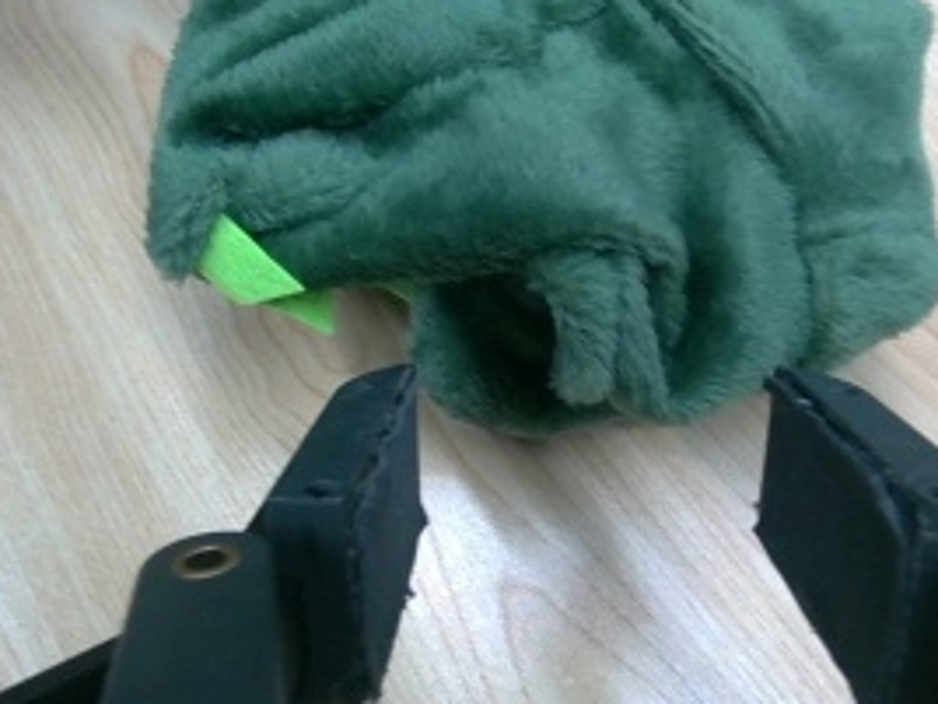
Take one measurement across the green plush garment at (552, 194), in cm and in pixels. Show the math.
Physical size: about 13.3 cm
Edges: (152, 194), (929, 194)
Size in the image = 929 - 152 = 777 px
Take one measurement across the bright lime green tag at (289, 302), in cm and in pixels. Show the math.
Physical size: about 2.3 cm
Edges: (212, 244), (332, 335)
Size in the image = sqrt((332 - 212)^2 + (335 - 244)^2) = 151 px
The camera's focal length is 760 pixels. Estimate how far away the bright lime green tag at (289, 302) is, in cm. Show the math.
Depth = focal length * physical size / size in the image = 760 * 2.3 / 151 = 11.6 cm
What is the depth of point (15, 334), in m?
0.150
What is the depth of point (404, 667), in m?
0.136
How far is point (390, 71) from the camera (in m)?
0.119
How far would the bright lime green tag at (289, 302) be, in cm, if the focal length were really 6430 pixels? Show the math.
Depth = focal length * physical size / size in the image = 6430 * 2.3 / 151 = 97.9 cm
